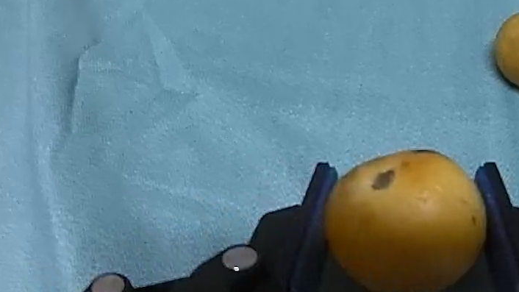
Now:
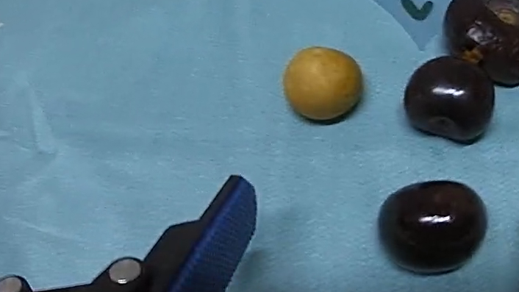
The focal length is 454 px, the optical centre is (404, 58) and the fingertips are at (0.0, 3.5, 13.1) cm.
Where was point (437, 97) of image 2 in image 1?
out of view
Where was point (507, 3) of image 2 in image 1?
out of view
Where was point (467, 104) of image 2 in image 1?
out of view
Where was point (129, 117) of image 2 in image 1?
[296, 62]
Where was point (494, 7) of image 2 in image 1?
out of view
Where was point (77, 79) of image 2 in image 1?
[215, 10]
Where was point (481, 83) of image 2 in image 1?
out of view
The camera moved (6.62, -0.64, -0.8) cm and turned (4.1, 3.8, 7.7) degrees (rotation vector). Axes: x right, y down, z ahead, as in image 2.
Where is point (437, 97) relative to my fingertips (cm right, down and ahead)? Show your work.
In image 1: out of view, so can't triangulate
Depth by eye: about 14.9 cm
Right of the camera = (x - centre x) * depth / focal length = (437 - 404) * 14.9 / 454 = 1.1 cm
Down from the camera = (y - centre y) * depth / focal length = (97 - 58) * 14.9 / 454 = 1.3 cm
Offset = (right, down, depth) - fingertips = (1.1, 1.3, 14.9) - (0.0, 3.5, 13.1) = (1.1, -2.2, 1.8) cm
Would the fingertips close on that exact spot? no
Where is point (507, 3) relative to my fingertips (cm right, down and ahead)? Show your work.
In image 1: out of view, so can't triangulate
Depth by eye: about 18.2 cm
Right of the camera = (x - centre x) * depth / focal length = (507 - 404) * 18.2 / 454 = 4.1 cm
Down from the camera = (y - centre y) * depth / focal length = (3 - 58) * 18.2 / 454 = -2.2 cm
Offset = (right, down, depth) - fingertips = (4.1, -2.2, 18.2) - (0.0, 3.5, 13.1) = (4.1, -5.7, 5.1) cm
Would the fingertips close on that exact spot? no
